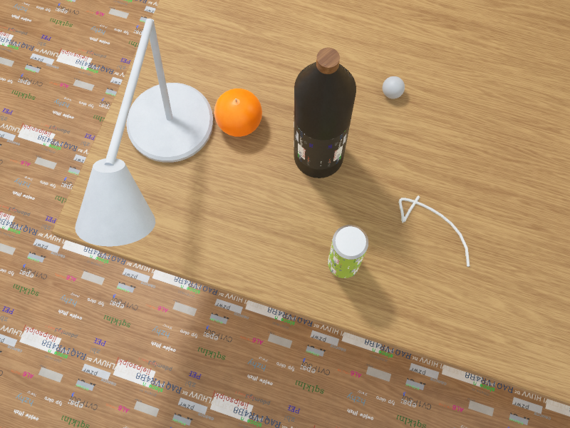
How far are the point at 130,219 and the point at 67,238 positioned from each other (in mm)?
312

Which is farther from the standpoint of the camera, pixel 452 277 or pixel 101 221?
pixel 452 277

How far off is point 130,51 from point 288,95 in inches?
38.52

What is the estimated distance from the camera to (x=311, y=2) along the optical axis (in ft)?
3.959

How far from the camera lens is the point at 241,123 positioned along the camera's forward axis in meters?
1.058

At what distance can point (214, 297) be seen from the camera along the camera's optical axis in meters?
1.692

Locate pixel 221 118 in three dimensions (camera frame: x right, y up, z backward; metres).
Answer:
(-0.108, 0.163, -1.062)

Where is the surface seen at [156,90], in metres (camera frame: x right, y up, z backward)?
(-0.232, 0.222, -1.129)

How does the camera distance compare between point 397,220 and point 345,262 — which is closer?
point 345,262

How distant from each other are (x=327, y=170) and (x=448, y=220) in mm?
222

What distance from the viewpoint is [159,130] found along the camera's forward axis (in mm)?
1104

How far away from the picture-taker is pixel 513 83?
1.146 m

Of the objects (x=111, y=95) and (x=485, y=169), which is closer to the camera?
(x=485, y=169)

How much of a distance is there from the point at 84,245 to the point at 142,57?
358mm

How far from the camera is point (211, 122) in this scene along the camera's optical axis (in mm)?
1111

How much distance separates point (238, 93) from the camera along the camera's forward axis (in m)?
1.063

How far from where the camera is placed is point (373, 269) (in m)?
1.038

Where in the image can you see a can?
(347, 251)
